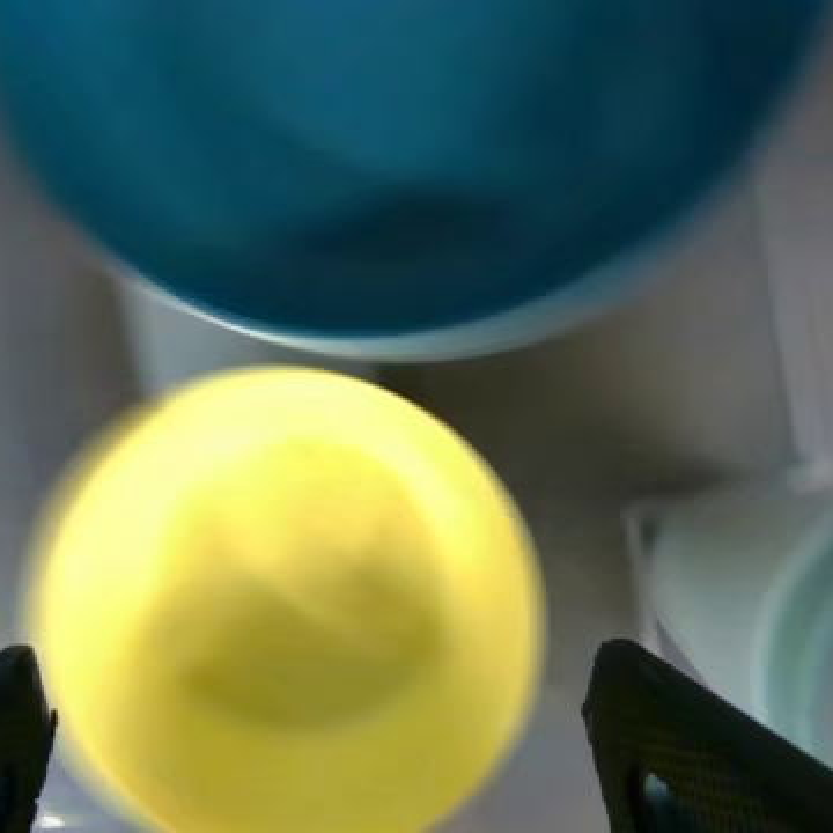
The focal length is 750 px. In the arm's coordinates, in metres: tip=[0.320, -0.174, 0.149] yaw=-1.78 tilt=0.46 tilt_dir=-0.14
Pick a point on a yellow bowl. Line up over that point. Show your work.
Yellow bowl: pixel (264, 736)
Going straight down, the gripper lands at: (336, 534)
Offset right in the picture ≈ -0.019 m
Offset up in the picture ≈ -0.056 m
Picture right, in the arm's axes = (cos(yaw), sin(yaw)) = (cos(-1.78), sin(-1.78)) = (-0.208, -0.978)
Picture up, in the arm's axes = (-sin(yaw), cos(yaw)) = (0.978, -0.208)
Move = offset right · picture right + offset up · picture up = -0.019 · (-0.208, -0.978) + (-0.056) · (0.978, -0.208) = (-0.051, 0.030) m
Target = tip + move = (0.320, -0.174) + (-0.051, 0.030) = (0.269, -0.144) m
Length of the move = √((-0.051)² + 0.030²) = 0.059 m
Lined up before moving (within 0.02 m)? 0.059 ≥ 0.02, so no
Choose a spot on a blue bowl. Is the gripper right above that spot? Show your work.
Blue bowl: pixel (382, 172)
Going straight down, the gripper lands at: (336, 534)
Offset right in the picture ≈ 0.012 m
Offset up in the picture ≈ 0.110 m
Picture right, in the arm's axes = (cos(yaw), sin(yaw)) = (cos(-1.78), sin(-1.78)) = (-0.208, -0.978)
Picture up, in the arm's axes = (-sin(yaw), cos(yaw)) = (0.978, -0.208)
Move = offset right · picture right + offset up · picture up = 0.012 · (-0.208, -0.978) + 0.110 · (0.978, -0.208) = (0.105, -0.035) m
Target = tip + move = (0.320, -0.174) + (0.105, -0.035) = (0.425, -0.209) m
Length of the move = √(0.105² + (-0.035)²) = 0.111 m
Lined up (within 0.02 m)? 0.111 ≥ 0.02, so no
